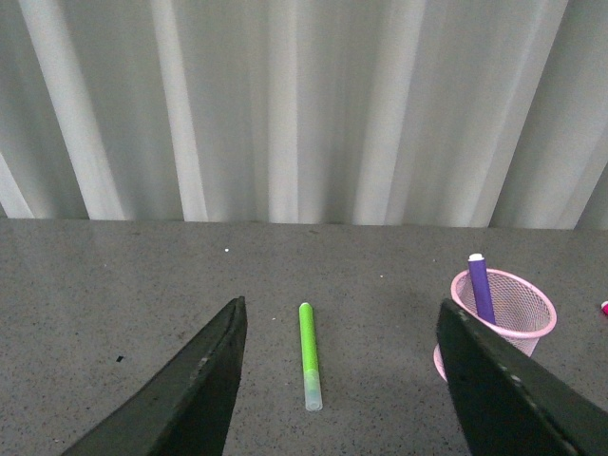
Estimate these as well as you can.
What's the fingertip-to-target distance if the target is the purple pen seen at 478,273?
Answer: 315 mm
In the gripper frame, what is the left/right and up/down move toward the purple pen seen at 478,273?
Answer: right: 163 mm; down: 150 mm
